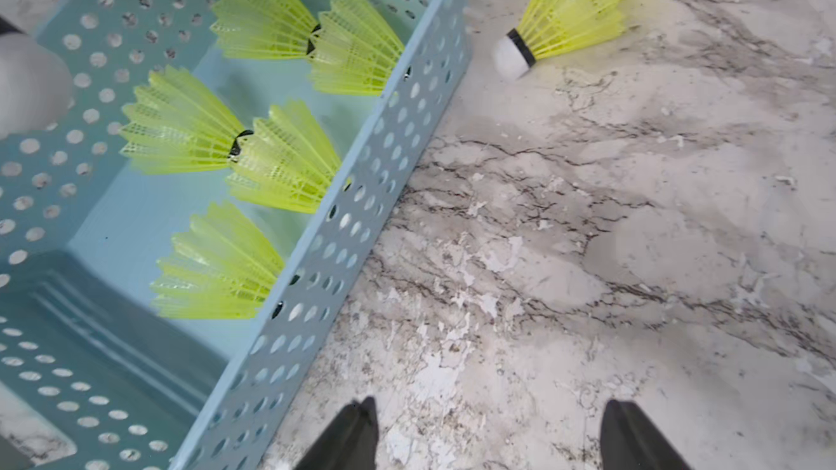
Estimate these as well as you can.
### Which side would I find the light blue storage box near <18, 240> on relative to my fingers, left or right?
Left

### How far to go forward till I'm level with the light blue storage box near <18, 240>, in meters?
~0.149 meters

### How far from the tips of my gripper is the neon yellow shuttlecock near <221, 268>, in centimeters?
~17.8 centimeters

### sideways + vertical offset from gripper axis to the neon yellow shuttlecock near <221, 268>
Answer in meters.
0.131 meters to the left, then 0.043 meters down

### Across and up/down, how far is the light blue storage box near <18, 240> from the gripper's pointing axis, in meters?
0.275 meters to the left, then 0.051 meters down

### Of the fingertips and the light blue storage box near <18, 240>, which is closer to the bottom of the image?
The fingertips

